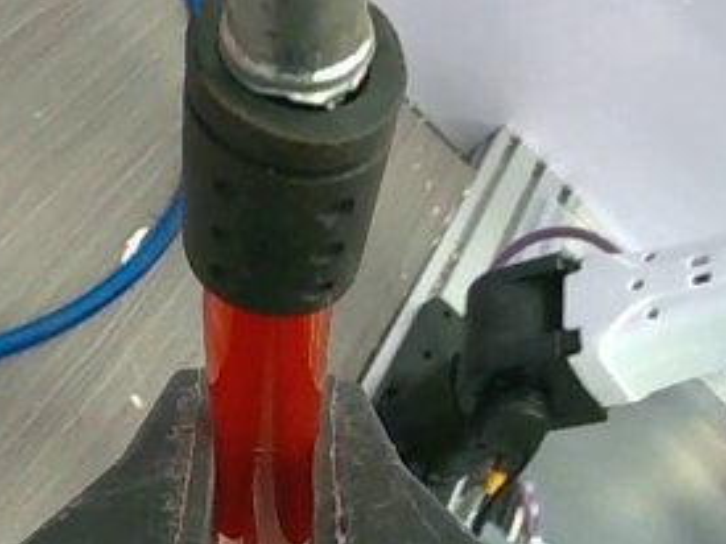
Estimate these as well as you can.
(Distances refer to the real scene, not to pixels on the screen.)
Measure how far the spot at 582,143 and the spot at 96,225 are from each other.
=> Somewhere around 43 centimeters.
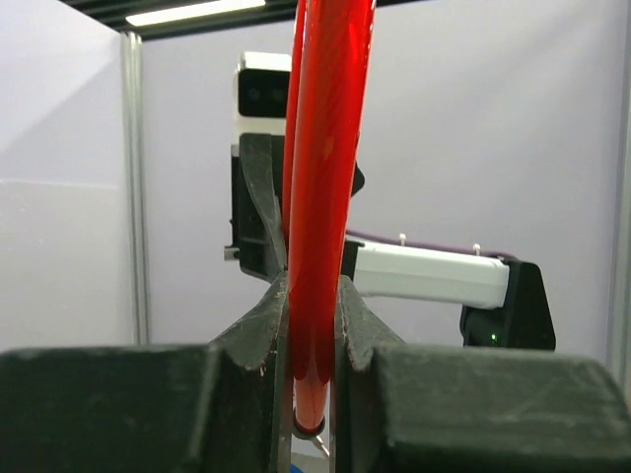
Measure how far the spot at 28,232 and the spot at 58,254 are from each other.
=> Somewhere around 8 centimeters.
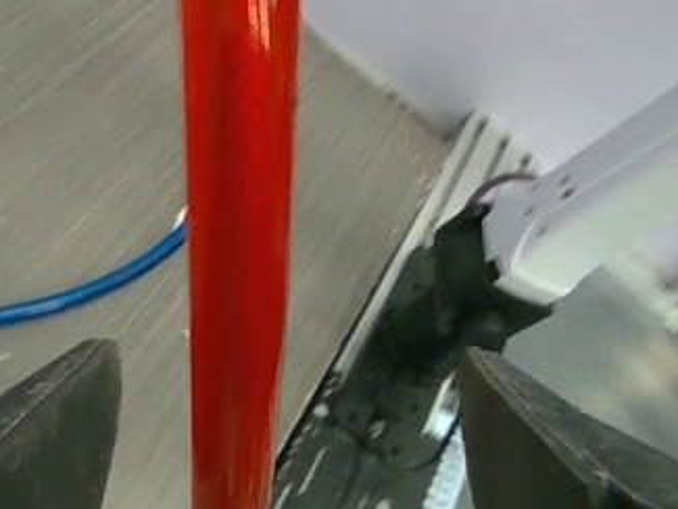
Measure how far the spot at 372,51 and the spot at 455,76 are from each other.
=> Somewhere around 9 centimeters.
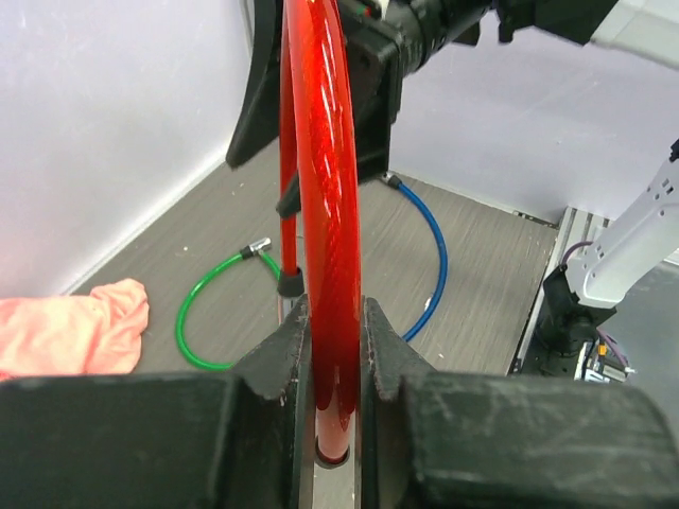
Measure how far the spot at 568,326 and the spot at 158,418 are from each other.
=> Somewhere around 62 centimeters.
